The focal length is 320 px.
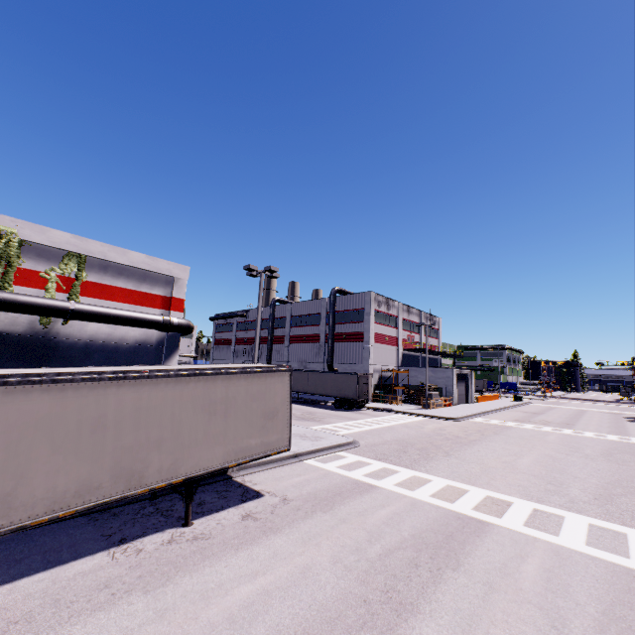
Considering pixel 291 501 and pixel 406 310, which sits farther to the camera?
pixel 406 310

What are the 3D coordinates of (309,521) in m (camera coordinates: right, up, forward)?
(-0.23, -5.68, 8.84)

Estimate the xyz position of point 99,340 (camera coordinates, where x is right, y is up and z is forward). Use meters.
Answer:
(-13.16, -1.41, 19.19)

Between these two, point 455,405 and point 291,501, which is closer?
point 291,501

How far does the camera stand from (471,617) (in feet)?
18.4

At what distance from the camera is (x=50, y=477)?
6176mm

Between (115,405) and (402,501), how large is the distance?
9090mm

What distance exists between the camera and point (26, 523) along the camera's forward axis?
5.86 meters

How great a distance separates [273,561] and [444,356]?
58.9m

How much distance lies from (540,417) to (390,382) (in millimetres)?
18006

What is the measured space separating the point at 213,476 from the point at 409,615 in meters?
8.26

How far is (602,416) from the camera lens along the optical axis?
135 feet

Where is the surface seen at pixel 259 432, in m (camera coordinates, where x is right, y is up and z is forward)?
(-1.81, -3.57, 9.89)

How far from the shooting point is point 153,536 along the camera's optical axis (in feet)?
25.3

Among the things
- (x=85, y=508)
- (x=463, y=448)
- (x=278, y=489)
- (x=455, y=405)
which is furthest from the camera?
(x=455, y=405)

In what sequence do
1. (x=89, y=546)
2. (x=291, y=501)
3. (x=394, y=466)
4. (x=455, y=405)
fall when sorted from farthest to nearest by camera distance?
(x=455, y=405) > (x=394, y=466) > (x=291, y=501) > (x=89, y=546)

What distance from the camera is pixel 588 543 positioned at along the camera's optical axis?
8406mm

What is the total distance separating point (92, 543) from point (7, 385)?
4.23 metres

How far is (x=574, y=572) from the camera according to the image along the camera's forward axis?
707 cm

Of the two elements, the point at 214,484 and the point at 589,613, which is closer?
the point at 589,613

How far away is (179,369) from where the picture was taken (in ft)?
26.9

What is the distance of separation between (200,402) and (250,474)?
5.48 m

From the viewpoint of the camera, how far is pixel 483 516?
9711mm
